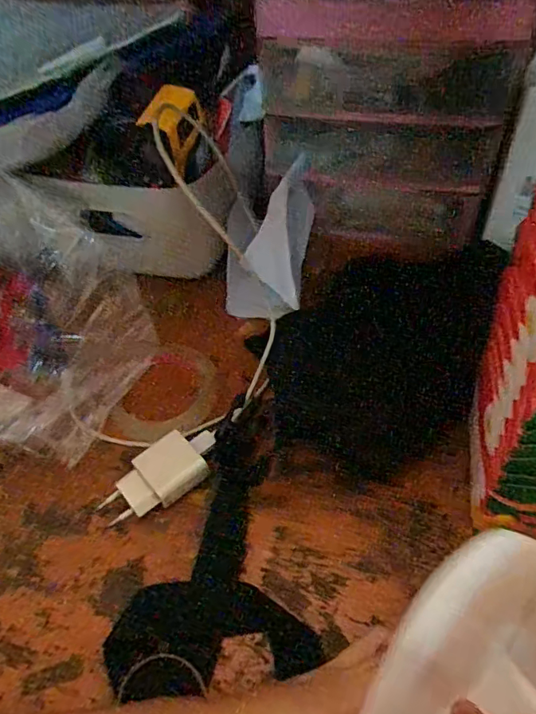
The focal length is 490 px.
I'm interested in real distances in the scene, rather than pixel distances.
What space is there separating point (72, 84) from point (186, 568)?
0.408 m

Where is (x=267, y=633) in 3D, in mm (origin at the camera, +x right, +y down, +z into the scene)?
(0, 170, 303)

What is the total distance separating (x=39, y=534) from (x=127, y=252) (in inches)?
10.33

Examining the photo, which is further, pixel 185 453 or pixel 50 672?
pixel 185 453

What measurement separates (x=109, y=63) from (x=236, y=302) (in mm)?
241

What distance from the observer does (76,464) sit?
381 mm

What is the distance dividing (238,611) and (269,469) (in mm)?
96

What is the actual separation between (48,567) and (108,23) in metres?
0.449

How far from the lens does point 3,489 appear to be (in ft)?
1.239

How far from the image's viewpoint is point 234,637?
299mm

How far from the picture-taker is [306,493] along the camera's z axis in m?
0.360

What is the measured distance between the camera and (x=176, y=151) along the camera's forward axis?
0.420 m

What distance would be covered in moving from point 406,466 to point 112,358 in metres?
0.252

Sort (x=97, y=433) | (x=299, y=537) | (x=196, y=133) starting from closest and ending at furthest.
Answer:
(x=299, y=537), (x=97, y=433), (x=196, y=133)

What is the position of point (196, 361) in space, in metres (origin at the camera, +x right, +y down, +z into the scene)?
(-0.066, 0.004, 0.452)

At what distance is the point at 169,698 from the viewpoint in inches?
11.01

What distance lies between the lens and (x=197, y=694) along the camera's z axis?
0.282 m

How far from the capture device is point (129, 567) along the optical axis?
12.99 inches

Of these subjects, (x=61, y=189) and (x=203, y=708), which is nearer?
(x=203, y=708)

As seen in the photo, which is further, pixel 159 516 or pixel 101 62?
pixel 101 62

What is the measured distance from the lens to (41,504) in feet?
1.224

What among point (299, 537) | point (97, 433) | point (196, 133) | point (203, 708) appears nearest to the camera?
point (203, 708)

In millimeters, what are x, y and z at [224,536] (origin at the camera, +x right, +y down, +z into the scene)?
(-29, 122, 334)
